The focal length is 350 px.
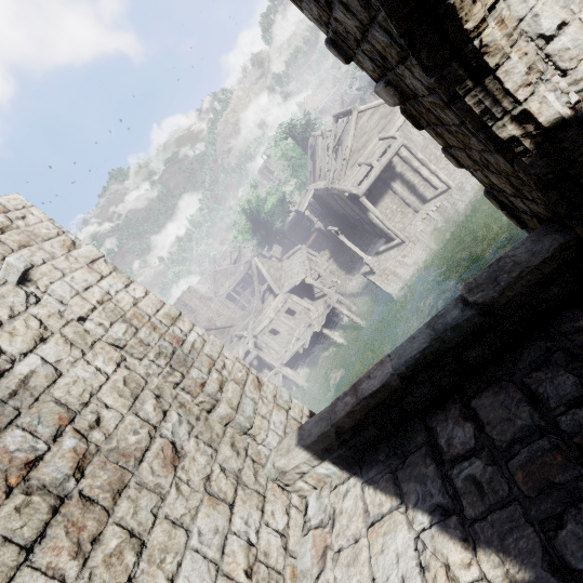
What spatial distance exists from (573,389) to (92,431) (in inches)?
204

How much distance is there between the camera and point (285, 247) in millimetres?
55362

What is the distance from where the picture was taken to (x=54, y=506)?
3398 millimetres

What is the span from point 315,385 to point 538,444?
23.8 m

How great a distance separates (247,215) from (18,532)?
1781 inches

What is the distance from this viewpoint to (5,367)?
3.92 meters

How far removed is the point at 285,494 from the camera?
5466 mm

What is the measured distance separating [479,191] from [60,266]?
2459 cm

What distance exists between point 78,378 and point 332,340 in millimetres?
24715

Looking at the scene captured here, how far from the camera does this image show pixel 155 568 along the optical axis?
12.0 ft

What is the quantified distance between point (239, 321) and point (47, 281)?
32250 millimetres

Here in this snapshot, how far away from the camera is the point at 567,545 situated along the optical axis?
8.98 feet

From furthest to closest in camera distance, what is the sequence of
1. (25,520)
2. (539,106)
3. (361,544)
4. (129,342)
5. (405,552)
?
(129,342), (361,544), (405,552), (25,520), (539,106)

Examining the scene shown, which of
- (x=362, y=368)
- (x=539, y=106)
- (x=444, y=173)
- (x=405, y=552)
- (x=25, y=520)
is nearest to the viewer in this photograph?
(x=539, y=106)

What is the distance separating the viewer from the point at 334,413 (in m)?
5.06

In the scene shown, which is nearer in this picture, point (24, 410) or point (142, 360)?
point (24, 410)

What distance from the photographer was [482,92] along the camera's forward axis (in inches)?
106

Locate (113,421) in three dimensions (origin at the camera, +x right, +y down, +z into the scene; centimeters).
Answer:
(-229, 166, 437)

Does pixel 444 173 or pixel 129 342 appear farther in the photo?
pixel 444 173

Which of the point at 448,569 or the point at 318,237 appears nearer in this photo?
the point at 448,569

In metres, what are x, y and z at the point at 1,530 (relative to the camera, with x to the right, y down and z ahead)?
(-2.59, 2.13, 3.03)

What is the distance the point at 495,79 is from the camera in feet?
8.48

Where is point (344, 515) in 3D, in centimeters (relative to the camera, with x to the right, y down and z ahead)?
(70, 299, 472)
